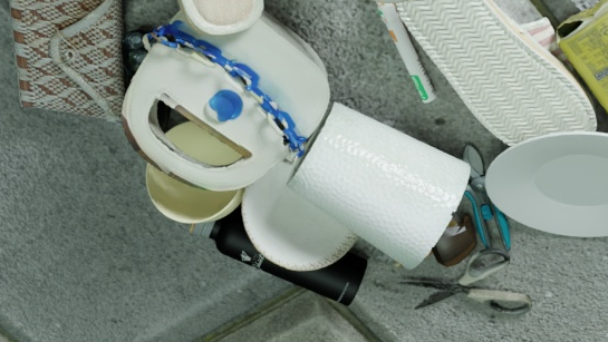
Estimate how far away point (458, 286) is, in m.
1.23
